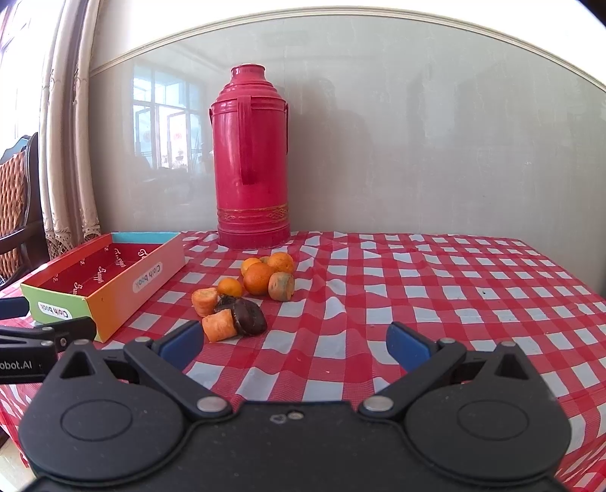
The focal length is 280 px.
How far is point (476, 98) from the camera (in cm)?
49.3
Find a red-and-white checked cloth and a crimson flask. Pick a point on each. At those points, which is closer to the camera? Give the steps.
Red-and-white checked cloth: pixel (416, 287), depth: about 36.7 cm
Crimson flask: pixel (252, 159), depth: about 45.7 cm
Depths: 36.7 < 45.7
Answer: red-and-white checked cloth
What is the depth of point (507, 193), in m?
0.551
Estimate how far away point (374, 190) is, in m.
0.615
